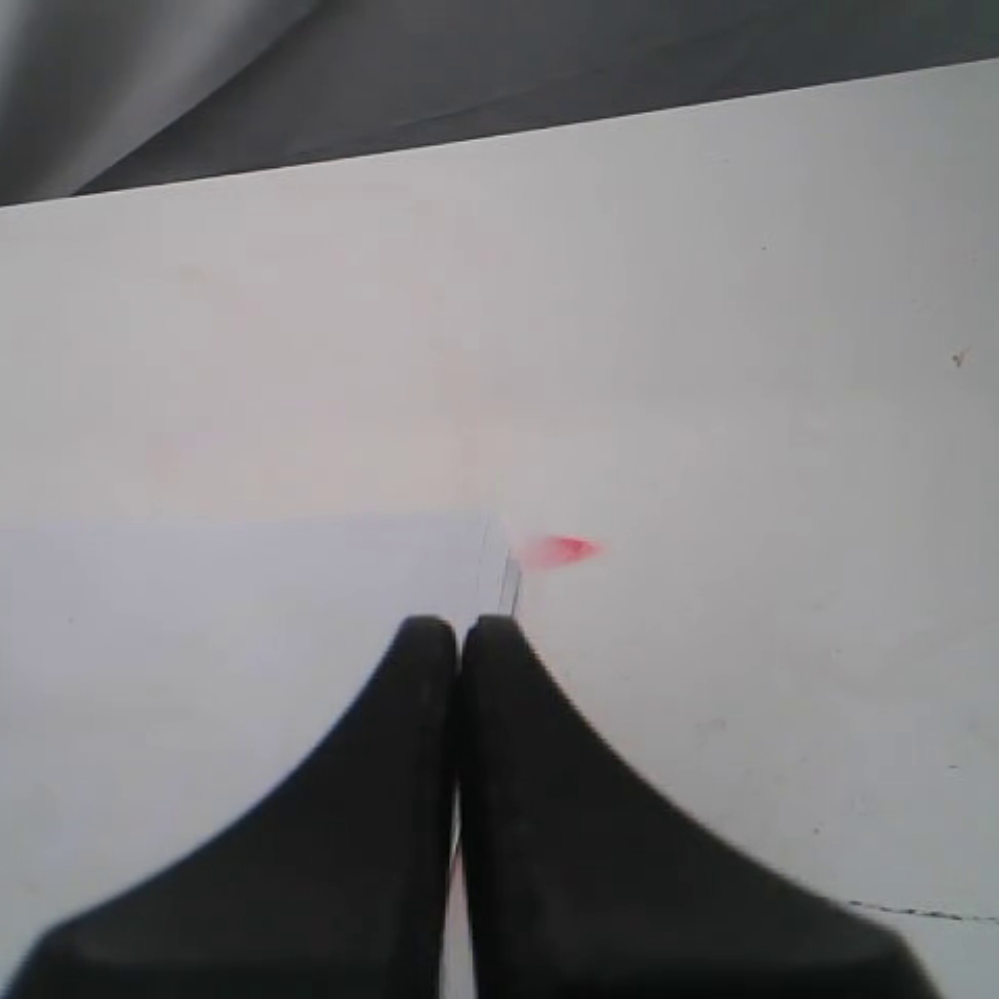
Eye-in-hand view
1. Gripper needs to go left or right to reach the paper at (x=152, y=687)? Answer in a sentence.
To line up with the paper at (x=152, y=687), the gripper must shift left.
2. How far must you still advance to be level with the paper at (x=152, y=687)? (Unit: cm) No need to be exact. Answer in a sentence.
In the gripper's forward direction, the gap from the tips to the paper at (x=152, y=687) measures 27cm.
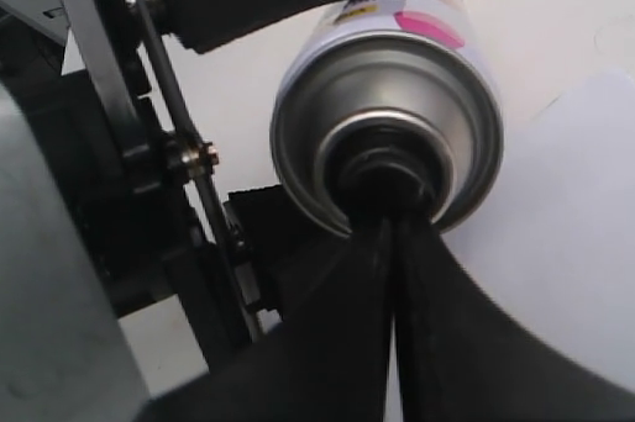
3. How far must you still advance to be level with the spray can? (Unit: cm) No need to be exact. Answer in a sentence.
In the gripper's forward direction, the gap from the tips to the spray can measures 3cm.
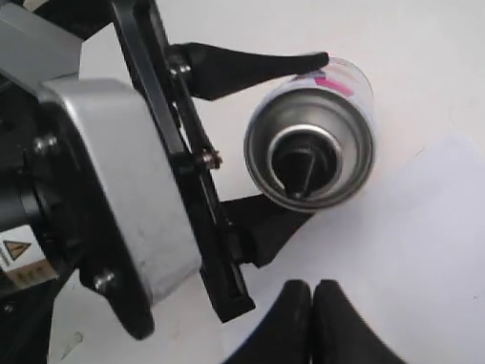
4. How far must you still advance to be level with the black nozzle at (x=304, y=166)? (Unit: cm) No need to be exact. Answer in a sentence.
In the gripper's forward direction, the gap from the tips to the black nozzle at (x=304, y=166) measures 10cm.
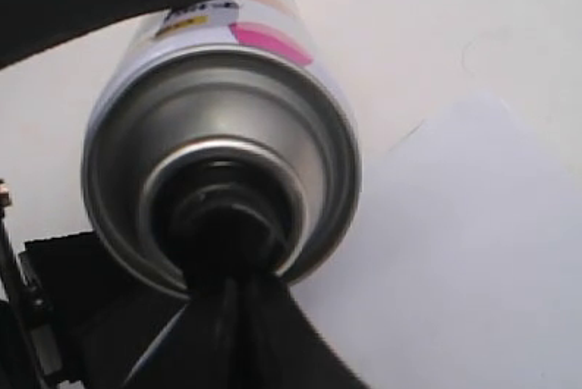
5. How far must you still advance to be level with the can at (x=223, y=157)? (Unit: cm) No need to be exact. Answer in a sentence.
In the gripper's forward direction, the gap from the tips to the can at (x=223, y=157) measures 3cm.
